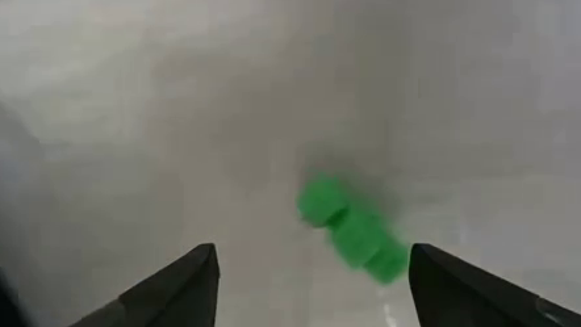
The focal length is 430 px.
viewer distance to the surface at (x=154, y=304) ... 71 mm
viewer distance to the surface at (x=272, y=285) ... 154 mm
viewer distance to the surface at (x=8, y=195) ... 144 mm
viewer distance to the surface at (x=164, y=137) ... 136 mm
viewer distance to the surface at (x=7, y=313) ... 157 mm
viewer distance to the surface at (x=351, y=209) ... 140 mm
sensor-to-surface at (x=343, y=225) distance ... 139 mm
